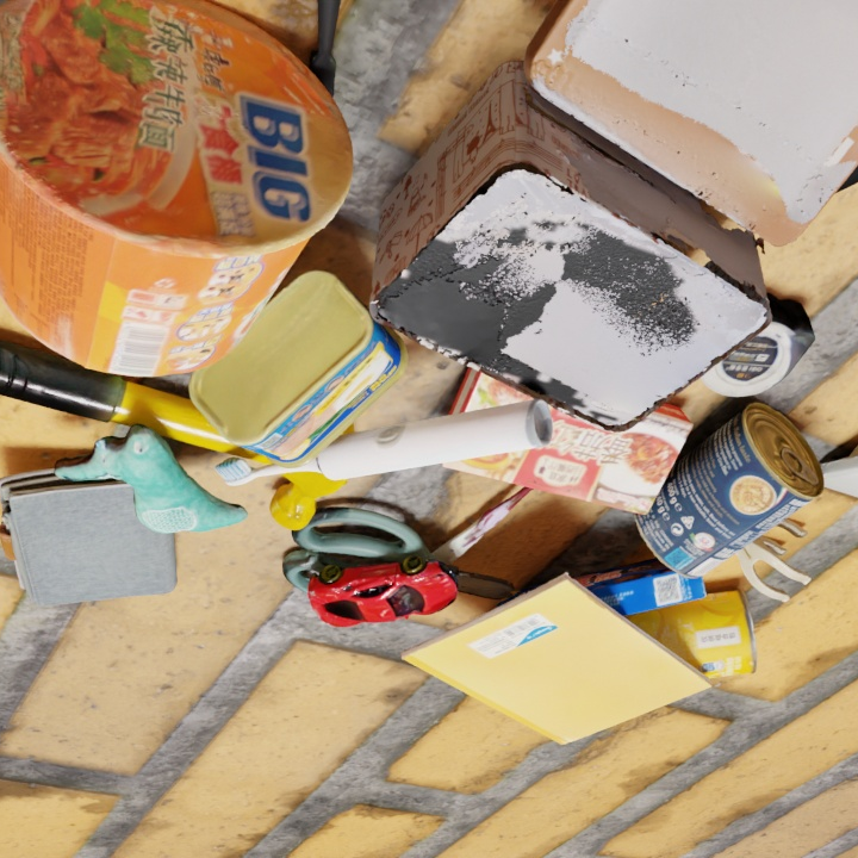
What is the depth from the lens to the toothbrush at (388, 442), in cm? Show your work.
Opposite edges: (224, 481), (551, 421)
Physical size parallel to the image plane ≈ 19.0 cm
Apparent size = √((551 − 224)² + (481 − 421)²) = 332 px
Focal length ≈ 1090 px
Depth = focal length × physical size ÷ apparent size = 1090 × 19.0 ÷ 332 = 62.4 cm
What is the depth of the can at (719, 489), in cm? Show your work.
Opposite edges: (650, 550), (804, 437)
Physical size parallel to the image plane ≈ 13.0 cm
Apparent size = √((804 − 650)² + (550 − 437)²) = 191 px
Depth = focal length × physical size ÷ apparent size = 1090 × 13.0 ÷ 191 = 74.2 cm
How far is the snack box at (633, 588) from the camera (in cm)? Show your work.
Opposite edges: (576, 577), (705, 593)
Physical size parallel to the image plane ≈ 9.8 cm
Apparent size = √((705 − 576)² + (593 − 577)²) = 130 px
Depth = focal length × physical size ÷ apparent size = 1090 × 9.8 ÷ 130 = 82.2 cm
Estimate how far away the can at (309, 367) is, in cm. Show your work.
Opposite edges: (226, 441), (365, 308)
Physical size parallel to the image plane ≈ 10.2 cm
Apparent size = √((365 − 226)² + (441 − 308)²) = 192 px
Depth = focal length × physical size ÷ apparent size = 1090 × 10.2 ÷ 192 = 57.9 cm
